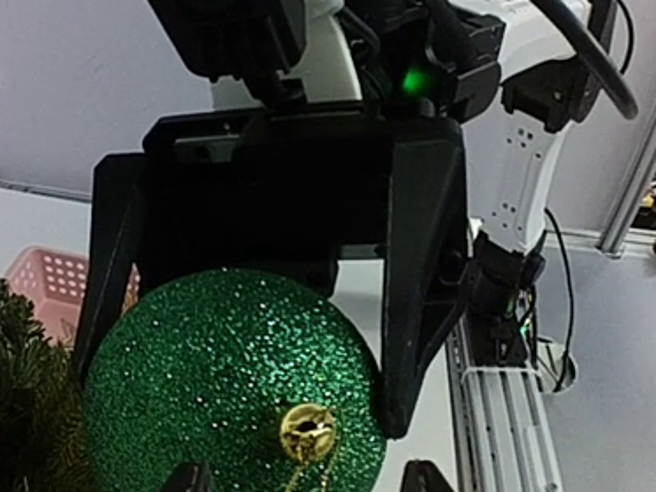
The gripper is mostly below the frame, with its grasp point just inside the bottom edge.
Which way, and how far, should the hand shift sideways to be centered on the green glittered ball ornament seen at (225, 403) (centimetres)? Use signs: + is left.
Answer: +1.6
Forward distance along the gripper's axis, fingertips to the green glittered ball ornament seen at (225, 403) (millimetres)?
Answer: 19
